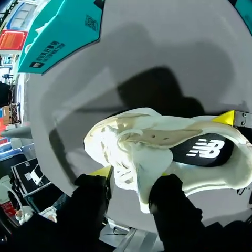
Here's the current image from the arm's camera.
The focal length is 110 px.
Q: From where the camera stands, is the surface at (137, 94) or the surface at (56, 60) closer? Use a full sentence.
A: Weighing the surface at (137, 94) against the surface at (56, 60) for camera distance, the nearer is the surface at (137, 94).
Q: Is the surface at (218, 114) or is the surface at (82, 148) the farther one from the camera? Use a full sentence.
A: When the surface at (218, 114) and the surface at (82, 148) are compared by camera distance, the farther is the surface at (82, 148).
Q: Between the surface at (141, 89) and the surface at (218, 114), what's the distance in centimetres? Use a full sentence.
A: The segment joining the surface at (141, 89) and the surface at (218, 114) has a length of 14.9 cm.
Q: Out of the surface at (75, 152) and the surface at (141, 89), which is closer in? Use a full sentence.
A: Between the surface at (75, 152) and the surface at (141, 89), the one more in the foreground is the surface at (141, 89).
